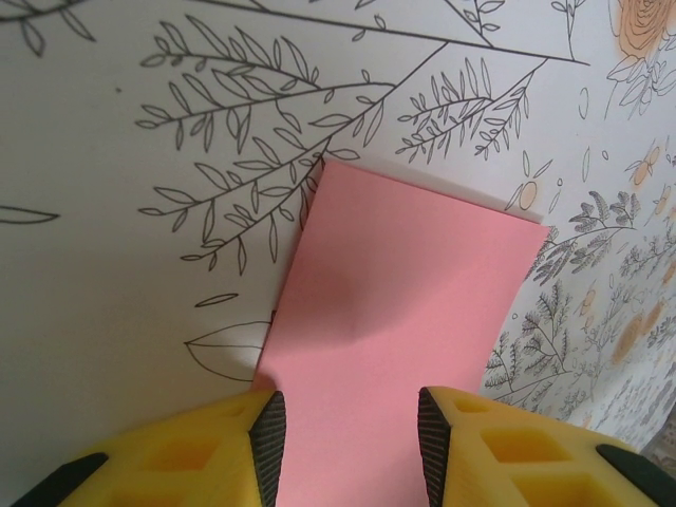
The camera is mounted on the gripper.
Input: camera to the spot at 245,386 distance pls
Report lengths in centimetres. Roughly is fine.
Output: The camera is 9cm from the spot at 245,386.
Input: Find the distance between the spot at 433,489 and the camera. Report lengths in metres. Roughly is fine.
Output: It's roughly 0.08m from the lens.
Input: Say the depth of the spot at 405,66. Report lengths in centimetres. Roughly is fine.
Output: Estimated at 8cm.
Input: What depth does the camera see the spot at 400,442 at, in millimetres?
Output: Around 134mm.
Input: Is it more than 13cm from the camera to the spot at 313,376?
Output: No.
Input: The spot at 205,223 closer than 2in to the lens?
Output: No.
